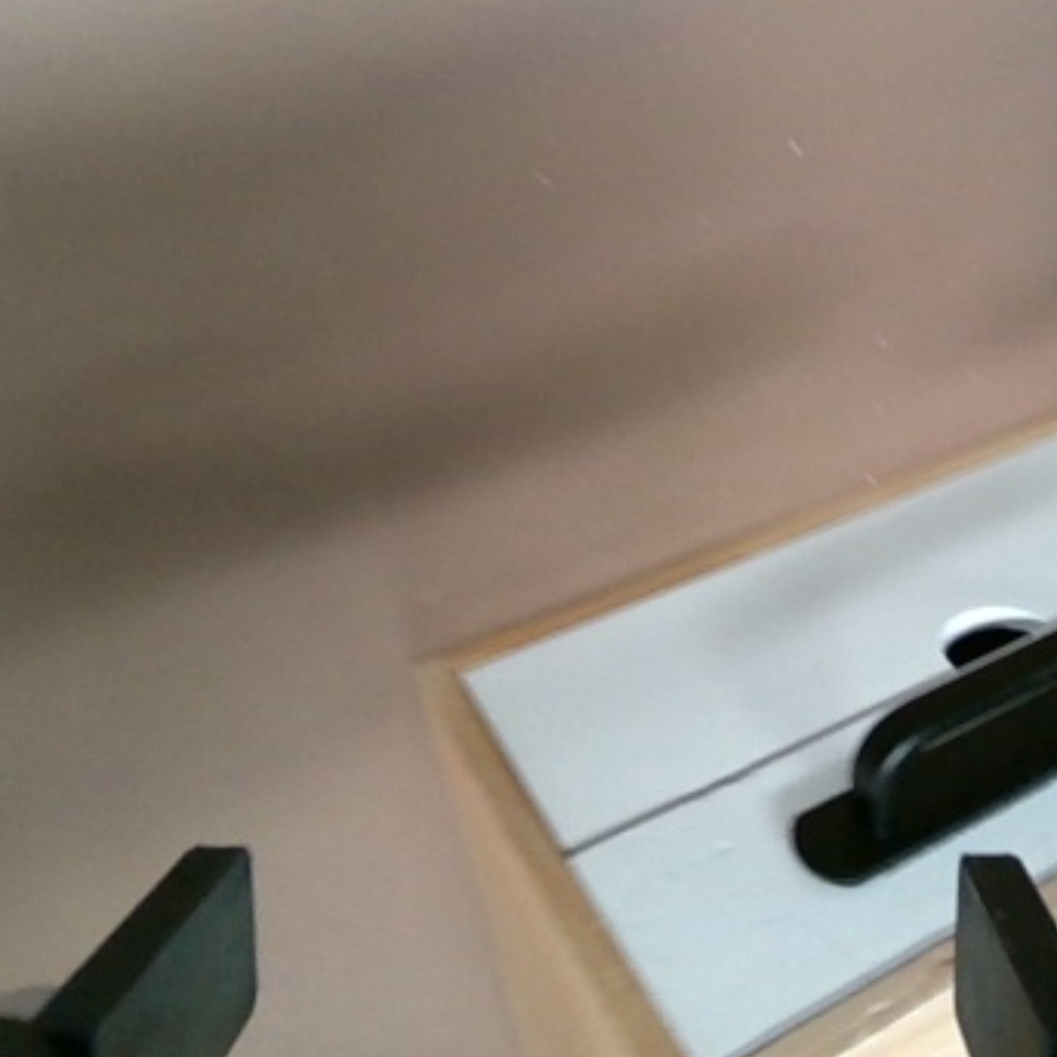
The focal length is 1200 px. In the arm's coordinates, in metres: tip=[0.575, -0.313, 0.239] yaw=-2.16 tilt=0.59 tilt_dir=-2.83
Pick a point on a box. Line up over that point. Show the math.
Box: at (713, 996)
Spot straight below the gripper: (270, 332)
Gap right in the picture ~ 0.052 m
Gap up in the picture ~ -0.124 m
Picture right, in the arm's axes = (cos(yaw), sin(yaw)) = (cos(-2.16), sin(-2.16)) = (-0.556, -0.831)
Picture up, in the arm's axes = (-sin(yaw), cos(yaw)) = (0.831, -0.556)
Move = gap right * picture right + gap up * picture up = 0.052 * (-0.556, -0.831) + (-0.124) * (0.831, -0.556) = (-0.132, 0.026) m
Goal = tip + move = (0.575, -0.313) + (-0.132, 0.026) = (0.443, -0.287) m
Distance to move = sqrt((-0.132)**2 + 0.026**2) = 0.135 m
Already lined up (within 0.02 m)? 0.135 >= 0.02, so no
